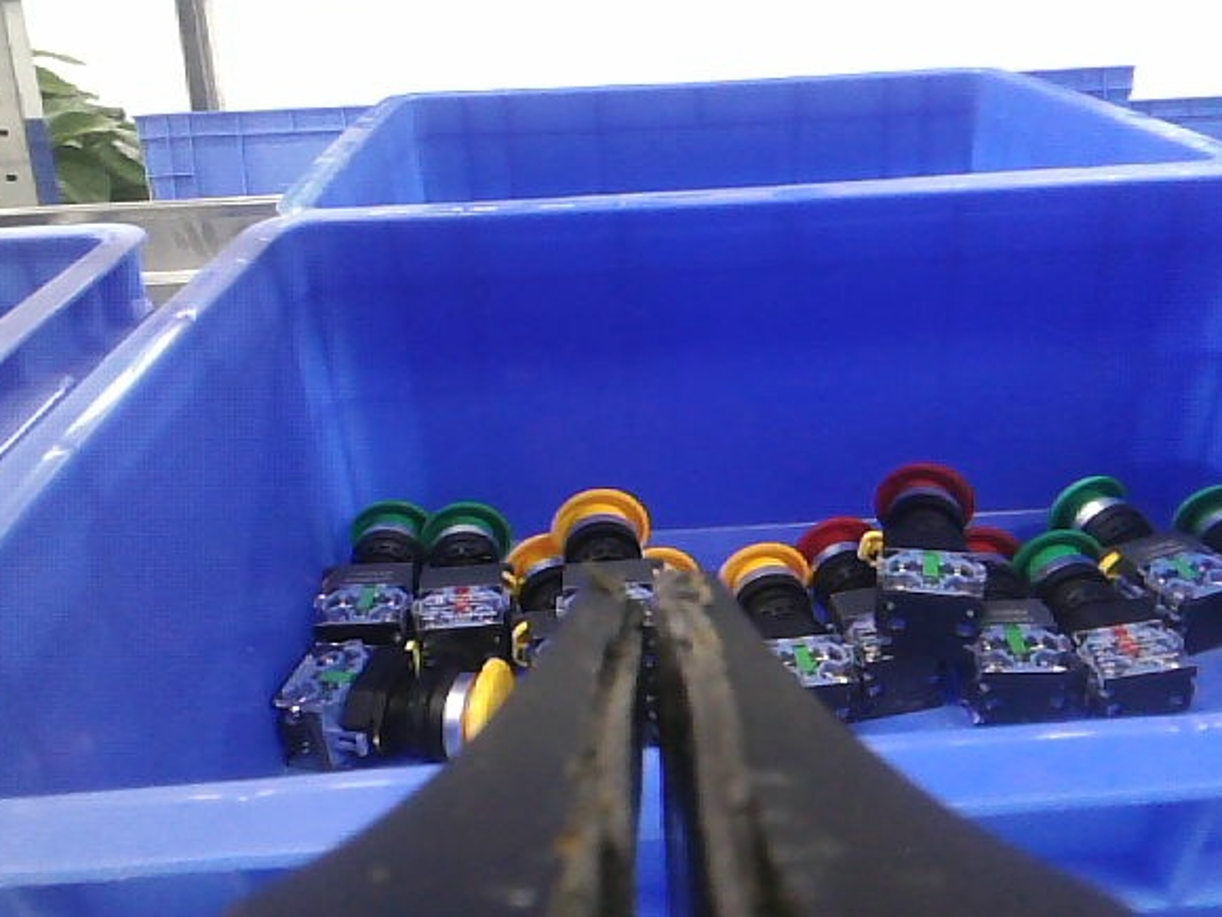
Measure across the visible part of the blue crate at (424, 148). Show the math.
Actual span ~ 42.6 cm
Edge pixels: (323, 154), (1129, 117)
Span in the image = sqrt((1129 - 323)**2 + (154 - 117)**2) = 807 px
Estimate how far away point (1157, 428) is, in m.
0.478
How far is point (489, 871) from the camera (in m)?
0.060
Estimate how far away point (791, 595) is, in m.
0.402
